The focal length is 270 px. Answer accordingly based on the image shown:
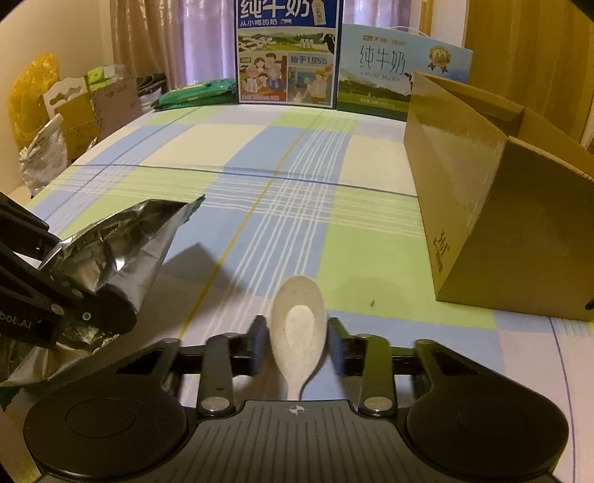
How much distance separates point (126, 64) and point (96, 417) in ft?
6.950

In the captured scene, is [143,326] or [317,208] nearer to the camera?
[143,326]

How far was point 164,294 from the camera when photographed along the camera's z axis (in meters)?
0.188

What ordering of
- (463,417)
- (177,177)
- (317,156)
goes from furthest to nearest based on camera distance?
(317,156) → (177,177) → (463,417)

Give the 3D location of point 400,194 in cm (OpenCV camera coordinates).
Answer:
(11.8, -7.1, 29.4)

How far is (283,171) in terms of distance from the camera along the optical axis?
323 millimetres

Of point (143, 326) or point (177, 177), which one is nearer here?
point (143, 326)

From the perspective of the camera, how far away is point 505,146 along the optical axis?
0.102m

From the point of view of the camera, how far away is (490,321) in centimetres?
17.1

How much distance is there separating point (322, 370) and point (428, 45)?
577 millimetres

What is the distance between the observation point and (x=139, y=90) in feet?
3.622

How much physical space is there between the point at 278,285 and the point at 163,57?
1737 mm

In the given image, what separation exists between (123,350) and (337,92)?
0.570m

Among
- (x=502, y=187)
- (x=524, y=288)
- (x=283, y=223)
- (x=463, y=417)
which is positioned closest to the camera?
(x=463, y=417)

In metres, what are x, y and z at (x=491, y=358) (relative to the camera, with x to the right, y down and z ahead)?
(0.136, 0.071, 0.149)

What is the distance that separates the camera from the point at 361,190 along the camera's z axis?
0.973 feet

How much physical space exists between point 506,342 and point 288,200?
23.8cm

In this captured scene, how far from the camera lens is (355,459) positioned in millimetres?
40

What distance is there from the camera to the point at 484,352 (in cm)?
15.3

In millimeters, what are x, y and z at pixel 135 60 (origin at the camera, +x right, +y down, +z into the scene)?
(-1059, -1294, 1257)

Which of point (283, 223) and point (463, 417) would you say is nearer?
point (463, 417)

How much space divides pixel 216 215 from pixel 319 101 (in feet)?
1.349

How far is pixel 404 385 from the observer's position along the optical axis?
13.1 cm
